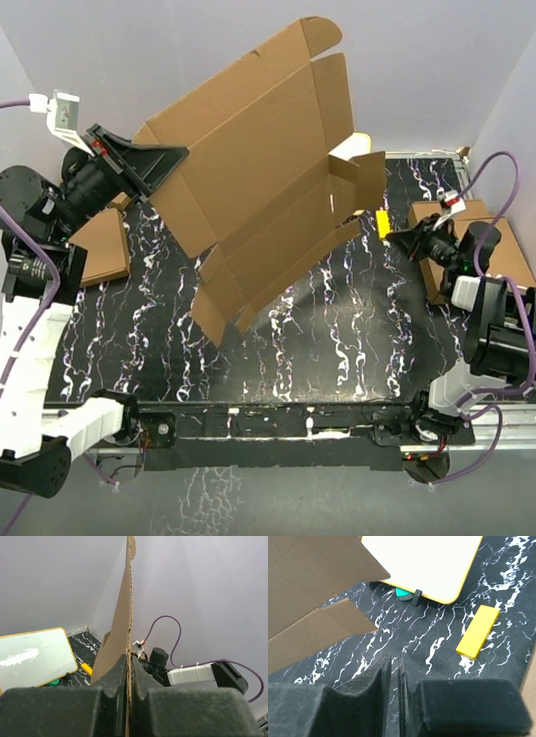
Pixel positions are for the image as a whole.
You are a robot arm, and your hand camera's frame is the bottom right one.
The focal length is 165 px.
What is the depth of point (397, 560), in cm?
34.1
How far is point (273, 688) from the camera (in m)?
0.032
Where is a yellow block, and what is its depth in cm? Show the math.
Position in the image: (478, 631)
Edges: (468, 626), (487, 636)
Size in the image = √((487 - 468)² + (636 - 626)²) = 21 px
True size ≈ 3.0 cm
Distance from the camera = focal length × true size / size in the image = 165 × 3.0 / 21 = 23.6 cm
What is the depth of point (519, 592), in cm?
26.1
